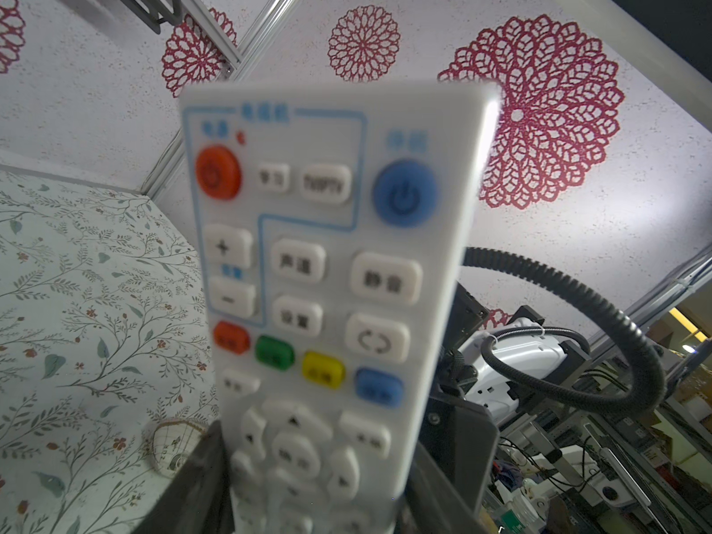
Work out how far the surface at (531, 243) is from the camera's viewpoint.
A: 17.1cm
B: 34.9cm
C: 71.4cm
C

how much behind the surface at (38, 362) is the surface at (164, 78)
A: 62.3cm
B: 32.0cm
B

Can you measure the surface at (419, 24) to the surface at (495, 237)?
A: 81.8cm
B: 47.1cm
B

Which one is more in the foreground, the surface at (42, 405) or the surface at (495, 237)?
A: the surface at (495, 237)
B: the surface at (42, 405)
B

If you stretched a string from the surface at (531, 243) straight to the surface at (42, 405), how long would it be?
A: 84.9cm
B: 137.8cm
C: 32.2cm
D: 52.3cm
A

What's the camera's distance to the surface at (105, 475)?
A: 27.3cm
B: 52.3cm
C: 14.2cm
A

